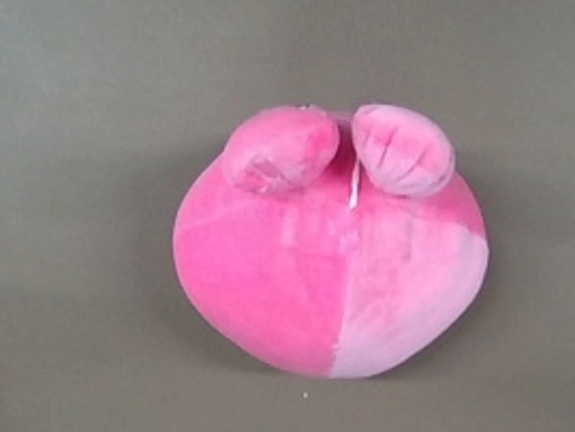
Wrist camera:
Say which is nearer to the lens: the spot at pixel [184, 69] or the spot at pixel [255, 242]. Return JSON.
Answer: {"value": "spot at pixel [255, 242]"}
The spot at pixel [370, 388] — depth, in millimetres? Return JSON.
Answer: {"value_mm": 573}
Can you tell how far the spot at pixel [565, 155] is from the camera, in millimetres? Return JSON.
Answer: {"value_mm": 558}
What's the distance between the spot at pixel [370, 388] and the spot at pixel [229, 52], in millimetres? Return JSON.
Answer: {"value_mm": 250}
